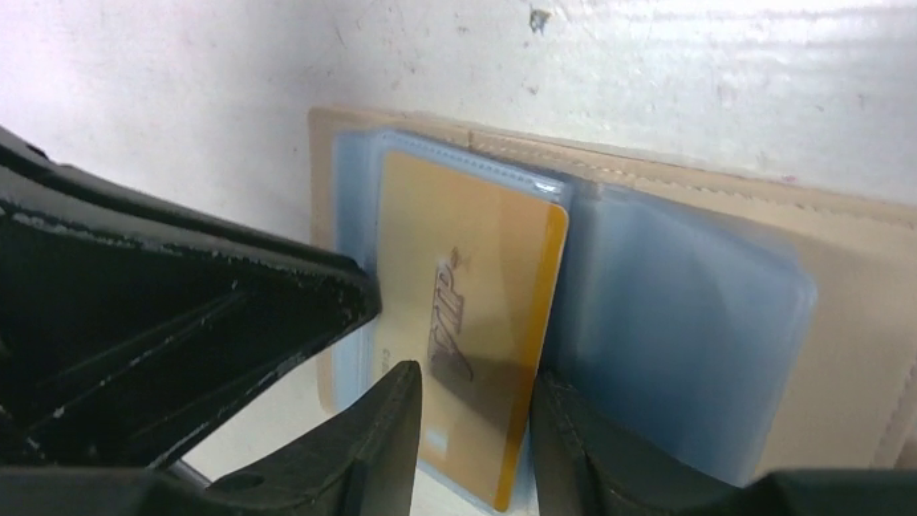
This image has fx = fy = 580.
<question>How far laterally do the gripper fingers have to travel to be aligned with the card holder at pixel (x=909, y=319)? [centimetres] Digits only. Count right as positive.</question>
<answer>7.8</answer>
